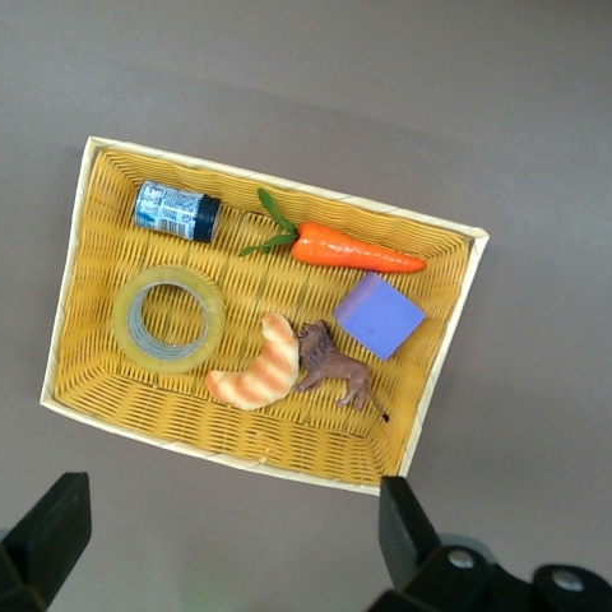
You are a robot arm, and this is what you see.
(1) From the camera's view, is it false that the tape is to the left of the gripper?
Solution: No.
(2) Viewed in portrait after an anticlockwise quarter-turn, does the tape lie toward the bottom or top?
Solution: Bottom.
